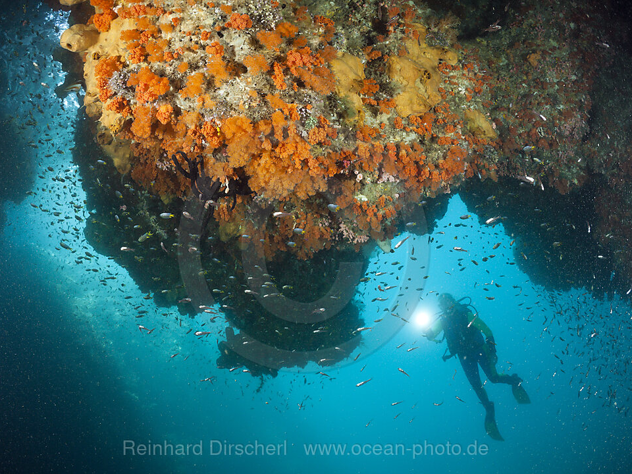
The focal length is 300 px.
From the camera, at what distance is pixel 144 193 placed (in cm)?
484

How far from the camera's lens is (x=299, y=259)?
538 centimetres

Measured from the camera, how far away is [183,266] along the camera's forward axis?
5.75m

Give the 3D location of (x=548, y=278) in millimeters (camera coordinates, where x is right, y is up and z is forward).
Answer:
(6218, -1108, 8413)

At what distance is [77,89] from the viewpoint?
3.98 meters

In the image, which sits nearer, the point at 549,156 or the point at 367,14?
the point at 367,14

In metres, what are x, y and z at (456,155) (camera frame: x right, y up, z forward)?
(2.01, 1.17, 4.45)

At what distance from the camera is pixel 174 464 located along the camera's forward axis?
17025 millimetres

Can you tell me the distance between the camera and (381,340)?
1200 cm

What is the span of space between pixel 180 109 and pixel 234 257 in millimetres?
2664

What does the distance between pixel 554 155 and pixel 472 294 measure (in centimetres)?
651

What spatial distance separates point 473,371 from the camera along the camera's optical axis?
9222 mm

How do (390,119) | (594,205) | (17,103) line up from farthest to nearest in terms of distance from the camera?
(594,205)
(17,103)
(390,119)

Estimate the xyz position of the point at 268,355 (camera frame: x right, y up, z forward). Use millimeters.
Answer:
(-1034, -2580, 6567)

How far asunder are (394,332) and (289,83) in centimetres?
1302

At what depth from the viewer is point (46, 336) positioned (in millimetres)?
9545

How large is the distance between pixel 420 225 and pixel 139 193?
5.00 m

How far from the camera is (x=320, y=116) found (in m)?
3.56

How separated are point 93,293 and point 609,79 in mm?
15517

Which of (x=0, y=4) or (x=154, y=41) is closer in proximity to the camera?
(x=154, y=41)

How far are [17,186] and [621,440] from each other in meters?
45.4

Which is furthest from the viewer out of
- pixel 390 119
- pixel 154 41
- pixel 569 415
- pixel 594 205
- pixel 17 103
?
pixel 569 415

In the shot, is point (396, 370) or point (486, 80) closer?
point (486, 80)
